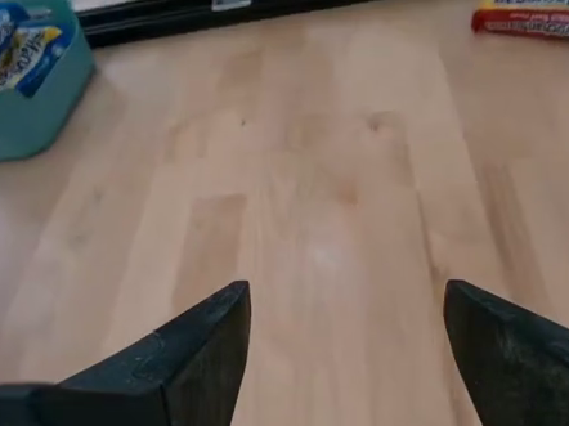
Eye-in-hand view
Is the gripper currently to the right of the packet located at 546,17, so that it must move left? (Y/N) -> N
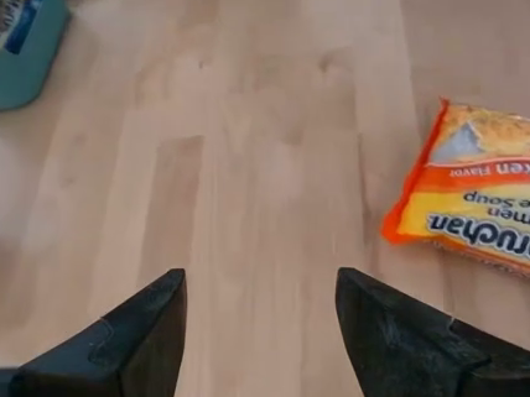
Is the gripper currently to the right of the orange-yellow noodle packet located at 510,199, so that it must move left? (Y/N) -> N
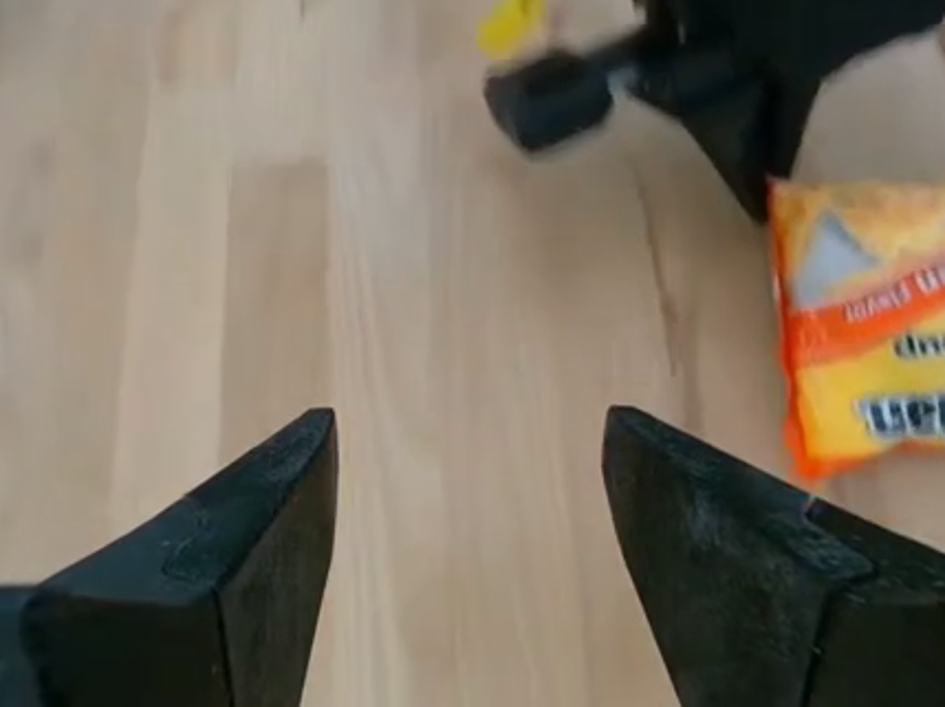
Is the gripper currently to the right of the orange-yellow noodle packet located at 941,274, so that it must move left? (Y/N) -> N
